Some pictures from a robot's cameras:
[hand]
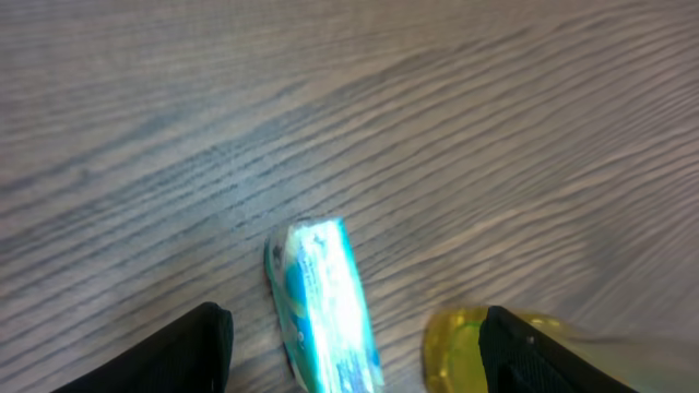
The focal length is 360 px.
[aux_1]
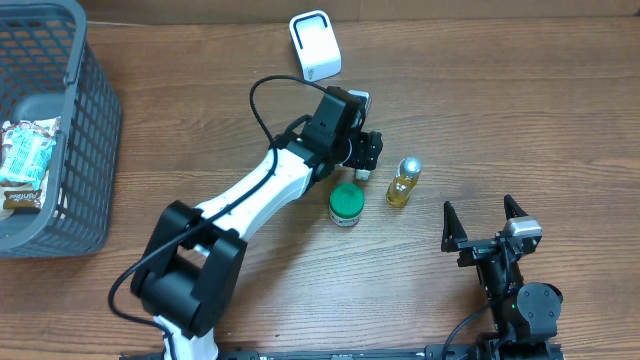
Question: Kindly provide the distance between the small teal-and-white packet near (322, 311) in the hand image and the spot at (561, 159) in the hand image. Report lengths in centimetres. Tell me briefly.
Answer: About 22.4 centimeters.

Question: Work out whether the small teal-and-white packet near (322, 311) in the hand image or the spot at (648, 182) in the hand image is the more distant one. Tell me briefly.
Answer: That's the spot at (648, 182) in the hand image.

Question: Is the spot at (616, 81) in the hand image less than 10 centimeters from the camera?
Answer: No.

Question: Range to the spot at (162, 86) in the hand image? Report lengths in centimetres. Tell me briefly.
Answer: 17.9 centimeters or so.

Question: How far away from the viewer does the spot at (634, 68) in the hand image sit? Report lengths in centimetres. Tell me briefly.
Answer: Maybe 31.5 centimeters.

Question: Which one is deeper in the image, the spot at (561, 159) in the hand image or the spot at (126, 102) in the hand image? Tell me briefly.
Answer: I think the spot at (561, 159) in the hand image.

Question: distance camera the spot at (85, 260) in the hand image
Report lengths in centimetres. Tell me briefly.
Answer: The spot at (85, 260) in the hand image sits about 15.6 centimeters away.

